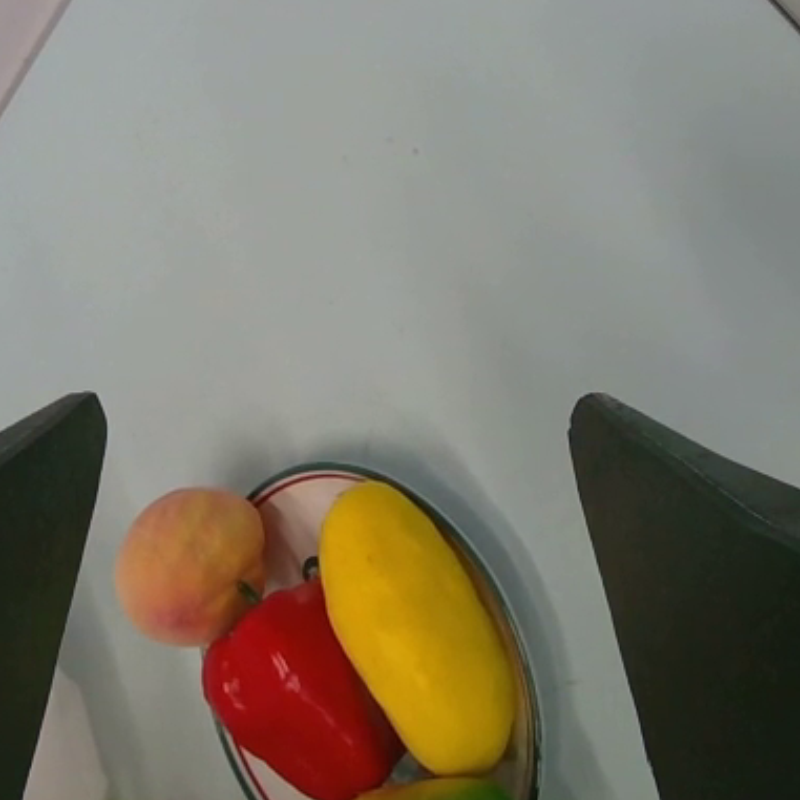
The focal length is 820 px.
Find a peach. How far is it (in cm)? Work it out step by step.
Pixel: (192, 553)
Opposite edges: (190, 490), (190, 645)
Size in the image = 645 − 490 = 155 px
Physical size ≈ 7.0 cm
Distance from the camera = focal length × physical size / size in the image = 820 × 7.0 / 155 = 37.0 cm
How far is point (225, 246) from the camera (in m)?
0.473
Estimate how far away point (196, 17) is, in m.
0.499
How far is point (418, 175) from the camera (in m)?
0.387
